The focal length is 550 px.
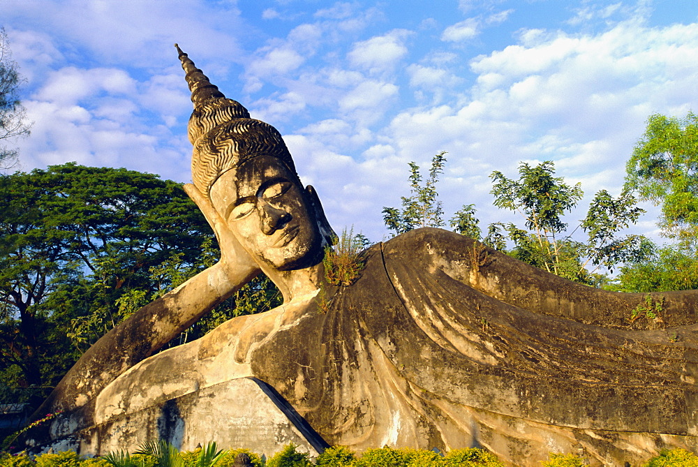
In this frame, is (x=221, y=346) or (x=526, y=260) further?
(x=526, y=260)

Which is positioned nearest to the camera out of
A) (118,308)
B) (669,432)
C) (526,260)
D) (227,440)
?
(669,432)

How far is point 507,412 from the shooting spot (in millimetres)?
4633

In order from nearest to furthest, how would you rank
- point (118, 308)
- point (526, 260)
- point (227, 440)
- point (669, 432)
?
1. point (669, 432)
2. point (227, 440)
3. point (526, 260)
4. point (118, 308)

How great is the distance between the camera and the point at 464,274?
5660mm

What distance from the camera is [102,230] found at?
16.5m

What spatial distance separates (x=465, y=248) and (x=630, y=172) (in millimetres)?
9561

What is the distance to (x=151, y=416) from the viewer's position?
534 centimetres

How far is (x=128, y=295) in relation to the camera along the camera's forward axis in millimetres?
10141

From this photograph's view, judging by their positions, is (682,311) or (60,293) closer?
(682,311)

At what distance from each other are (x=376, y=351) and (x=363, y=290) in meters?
0.67

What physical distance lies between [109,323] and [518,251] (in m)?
7.68

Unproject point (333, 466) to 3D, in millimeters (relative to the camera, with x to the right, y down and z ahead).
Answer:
(-125, 1862, 4359)

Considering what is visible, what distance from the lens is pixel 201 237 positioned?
1720 cm

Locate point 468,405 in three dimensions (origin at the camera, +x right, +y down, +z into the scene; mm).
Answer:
(1046, 1500, 4770)

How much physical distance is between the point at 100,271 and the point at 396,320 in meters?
10.2

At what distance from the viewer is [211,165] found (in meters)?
6.30

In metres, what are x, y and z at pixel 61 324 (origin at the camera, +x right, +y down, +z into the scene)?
(-6.78, 2.15, 12.85)

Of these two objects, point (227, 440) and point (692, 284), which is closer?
point (227, 440)

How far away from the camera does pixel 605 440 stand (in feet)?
14.6

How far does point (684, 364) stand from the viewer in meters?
4.53

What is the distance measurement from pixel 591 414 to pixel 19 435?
221 inches

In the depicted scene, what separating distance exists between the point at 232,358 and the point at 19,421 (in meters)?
3.80
